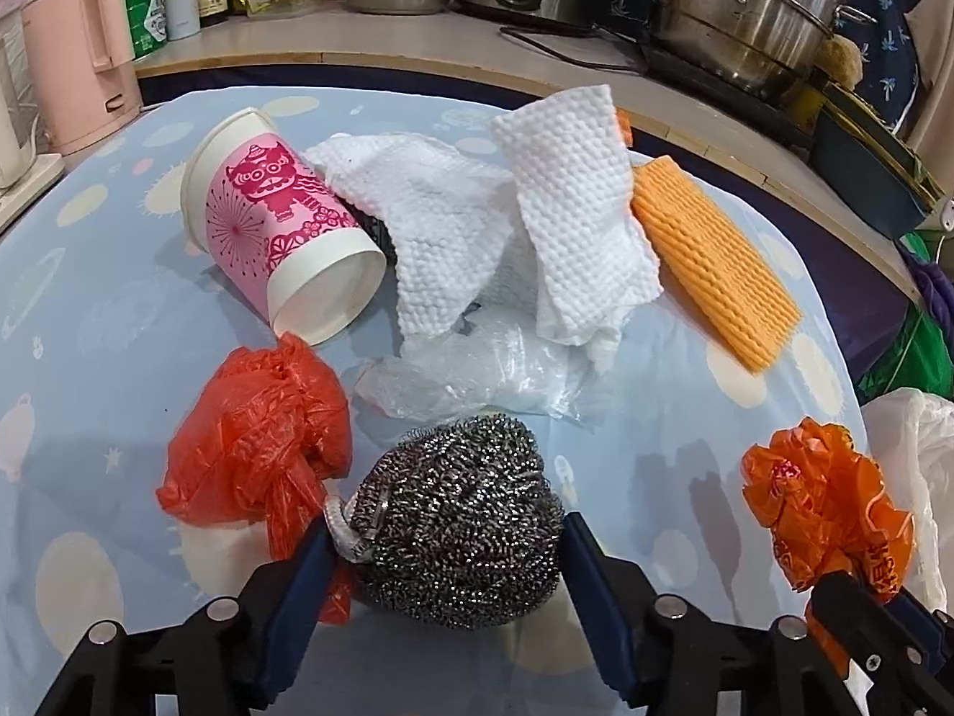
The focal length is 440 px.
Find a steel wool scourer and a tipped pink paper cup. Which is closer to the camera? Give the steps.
Steel wool scourer: pixel (454, 521), depth ~ 10.1 cm
Tipped pink paper cup: pixel (281, 224), depth ~ 13.4 cm
Compare the depths: 10.1 < 13.4
Closer: steel wool scourer
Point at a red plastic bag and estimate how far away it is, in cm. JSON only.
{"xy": [255, 441], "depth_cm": 11.6}
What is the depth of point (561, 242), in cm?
14.0
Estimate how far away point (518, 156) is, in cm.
13.7
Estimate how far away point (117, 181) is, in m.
0.240
